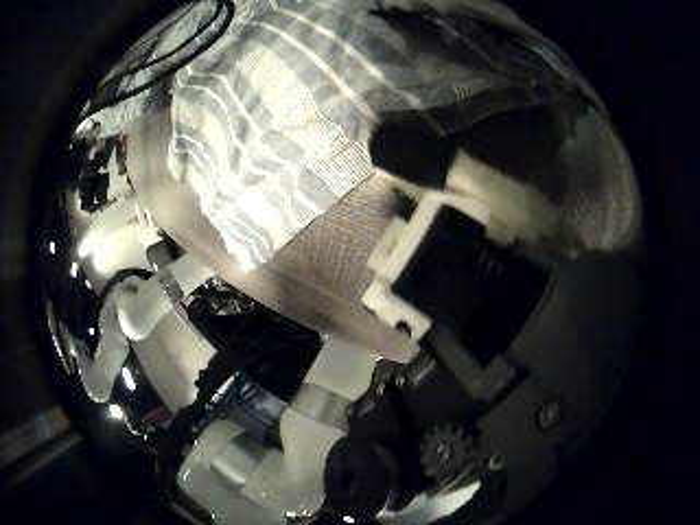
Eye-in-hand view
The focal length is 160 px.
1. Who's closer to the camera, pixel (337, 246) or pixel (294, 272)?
Pixel (337, 246).
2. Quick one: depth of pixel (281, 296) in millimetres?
160 millimeters.
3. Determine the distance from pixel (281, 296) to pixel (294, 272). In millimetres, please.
47 millimeters.
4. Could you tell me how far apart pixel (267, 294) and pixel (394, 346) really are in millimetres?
140 millimeters.
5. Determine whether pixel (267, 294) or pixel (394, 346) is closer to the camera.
Pixel (394, 346).
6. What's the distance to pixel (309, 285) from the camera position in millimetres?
132 millimeters.
